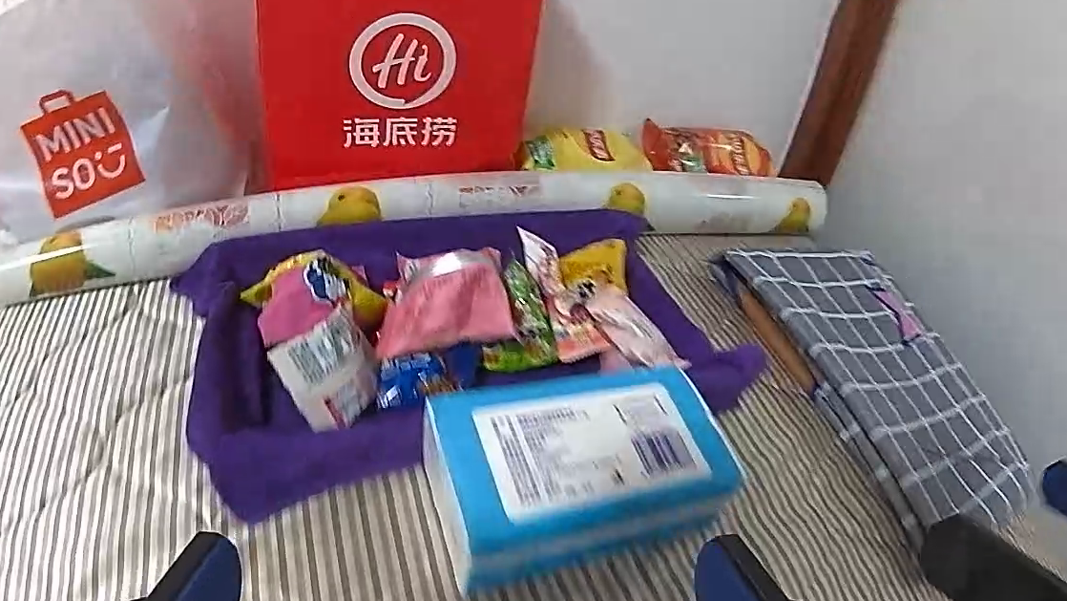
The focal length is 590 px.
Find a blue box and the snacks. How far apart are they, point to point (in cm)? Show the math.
Blue box: pixel (574, 458), depth ≈ 28.2 cm
Snacks: pixel (449, 324), depth ≈ 35.5 cm
Offset in the image plane ≈ 9.5 cm
Depth offset = 35.5 - 28.2 = 7.3 cm
Distance = √(offset in the image plane² + depth offset²) = √(9.5² + 7.3²) = 12.0 cm
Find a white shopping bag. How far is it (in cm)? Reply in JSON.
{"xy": [68, 95], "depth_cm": 32.1}
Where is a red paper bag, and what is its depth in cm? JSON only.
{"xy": [397, 47], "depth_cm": 40.6}
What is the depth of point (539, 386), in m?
0.32
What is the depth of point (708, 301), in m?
0.50
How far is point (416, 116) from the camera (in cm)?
45.5
